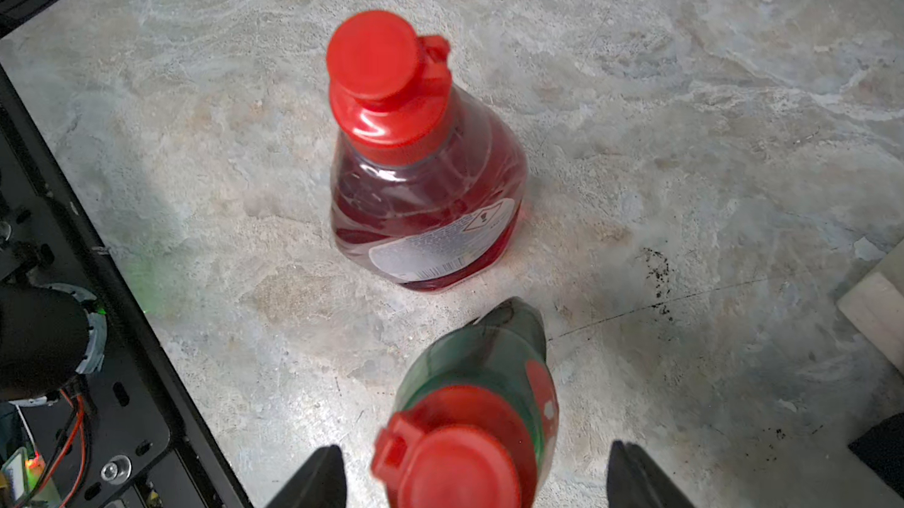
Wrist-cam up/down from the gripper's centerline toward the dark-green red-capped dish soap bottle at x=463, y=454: up
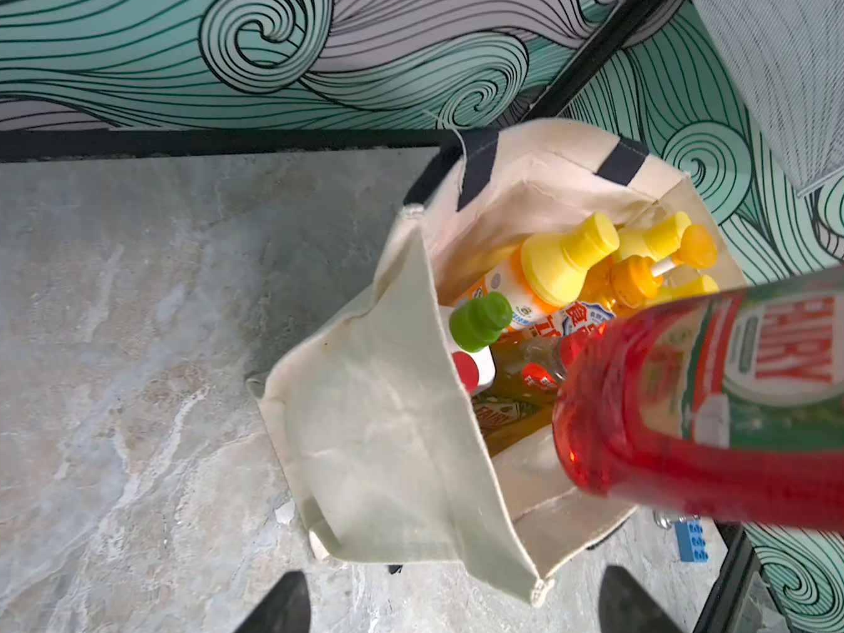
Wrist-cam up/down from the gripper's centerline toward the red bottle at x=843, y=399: up
